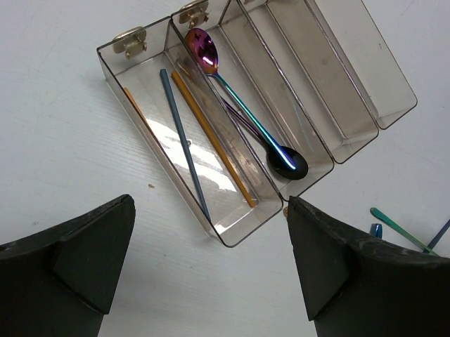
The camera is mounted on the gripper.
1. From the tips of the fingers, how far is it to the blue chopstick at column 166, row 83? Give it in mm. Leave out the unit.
218
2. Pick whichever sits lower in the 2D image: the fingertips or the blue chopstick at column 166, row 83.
The fingertips.
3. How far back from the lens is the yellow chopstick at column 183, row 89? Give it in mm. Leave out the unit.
327
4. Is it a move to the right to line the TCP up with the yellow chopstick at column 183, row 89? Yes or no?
No.
